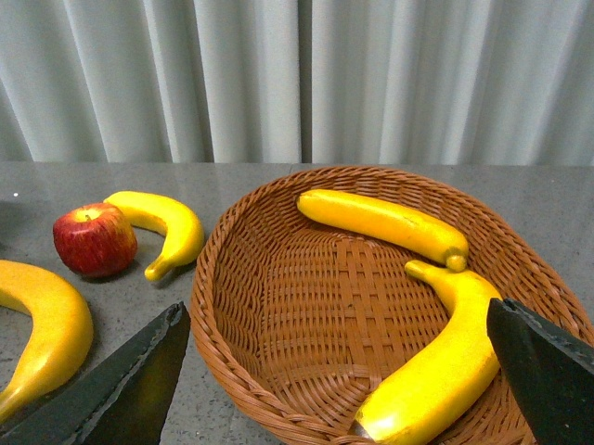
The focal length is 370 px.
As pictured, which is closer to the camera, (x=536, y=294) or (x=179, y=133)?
(x=536, y=294)

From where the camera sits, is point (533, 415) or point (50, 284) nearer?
point (533, 415)

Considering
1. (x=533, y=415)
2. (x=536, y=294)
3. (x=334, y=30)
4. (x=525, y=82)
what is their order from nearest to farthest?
(x=533, y=415), (x=536, y=294), (x=334, y=30), (x=525, y=82)

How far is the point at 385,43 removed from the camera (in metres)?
0.580

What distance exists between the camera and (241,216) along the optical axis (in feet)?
1.165

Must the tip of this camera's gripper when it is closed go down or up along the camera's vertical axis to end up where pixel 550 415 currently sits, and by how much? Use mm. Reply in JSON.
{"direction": "down", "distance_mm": 18}

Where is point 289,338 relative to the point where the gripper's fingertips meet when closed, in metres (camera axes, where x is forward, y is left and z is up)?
(0.186, 0.014, -0.064)

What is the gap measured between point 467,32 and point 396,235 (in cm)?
39.6

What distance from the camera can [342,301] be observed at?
0.324m

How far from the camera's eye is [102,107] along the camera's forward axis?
0.605m

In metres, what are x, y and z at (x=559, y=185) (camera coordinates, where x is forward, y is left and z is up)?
(0.565, -0.404, 0.064)

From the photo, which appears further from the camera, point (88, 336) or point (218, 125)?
point (218, 125)

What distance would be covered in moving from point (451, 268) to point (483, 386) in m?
0.118

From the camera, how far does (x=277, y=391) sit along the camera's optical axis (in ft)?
0.808

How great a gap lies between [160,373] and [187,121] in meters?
0.618

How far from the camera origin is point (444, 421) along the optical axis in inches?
7.88

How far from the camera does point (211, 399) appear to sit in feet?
0.838

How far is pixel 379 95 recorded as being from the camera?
62.7cm

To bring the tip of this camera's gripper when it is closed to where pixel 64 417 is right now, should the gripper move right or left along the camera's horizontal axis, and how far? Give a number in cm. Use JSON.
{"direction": "left", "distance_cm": 4.6}

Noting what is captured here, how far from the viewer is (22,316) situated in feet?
1.068

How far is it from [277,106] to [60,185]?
14.36 inches

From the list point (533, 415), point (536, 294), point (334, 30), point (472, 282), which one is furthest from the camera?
point (334, 30)

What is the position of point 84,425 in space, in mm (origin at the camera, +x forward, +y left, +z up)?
(59, 35, -32)

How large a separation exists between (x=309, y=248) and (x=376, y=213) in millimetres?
79

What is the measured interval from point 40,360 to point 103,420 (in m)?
0.236

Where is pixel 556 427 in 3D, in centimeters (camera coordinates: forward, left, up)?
(7.8, -5.5, -4.3)

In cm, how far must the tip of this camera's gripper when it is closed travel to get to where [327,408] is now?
16.6
